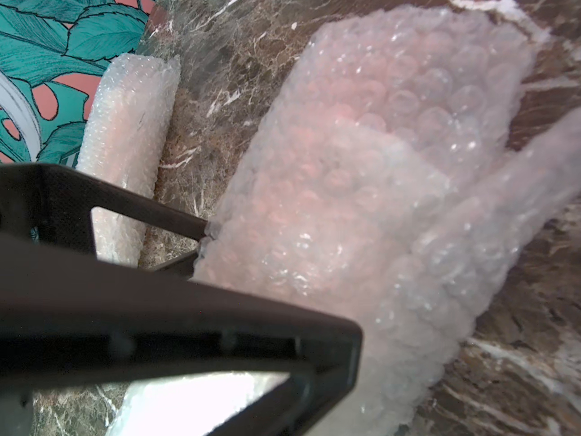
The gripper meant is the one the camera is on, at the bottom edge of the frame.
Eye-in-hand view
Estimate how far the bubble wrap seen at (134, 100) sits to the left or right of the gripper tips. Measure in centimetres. Left by 12.0 centimetres
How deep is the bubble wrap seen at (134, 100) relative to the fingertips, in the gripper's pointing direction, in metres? 0.264 metres
